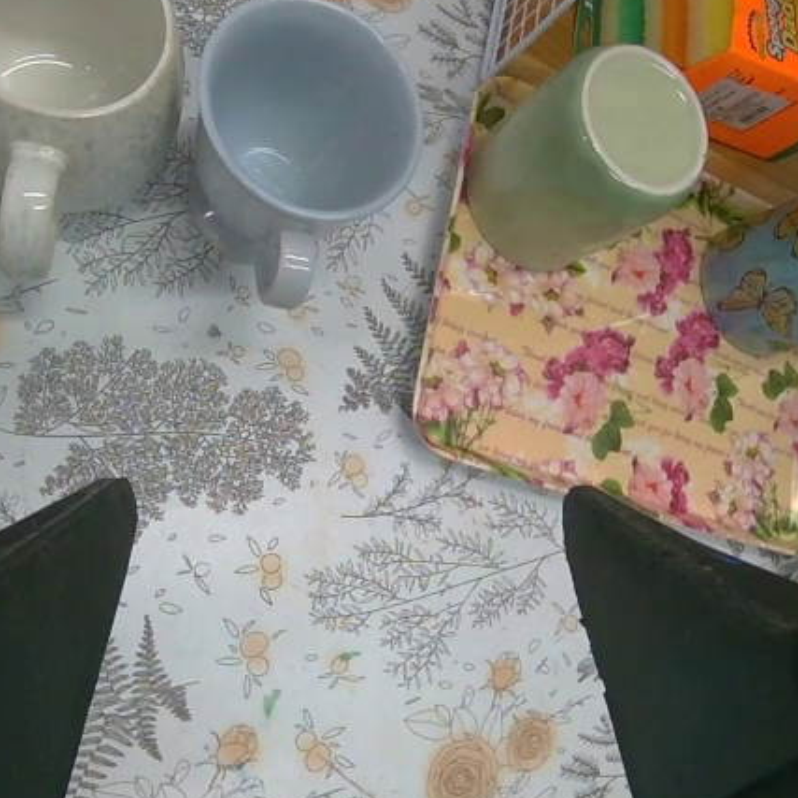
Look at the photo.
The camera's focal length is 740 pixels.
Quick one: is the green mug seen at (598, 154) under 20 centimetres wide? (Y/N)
Y
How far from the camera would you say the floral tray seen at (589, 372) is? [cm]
40.7 centimetres
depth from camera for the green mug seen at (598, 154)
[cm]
31.4 centimetres
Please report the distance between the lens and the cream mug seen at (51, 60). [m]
0.324 metres
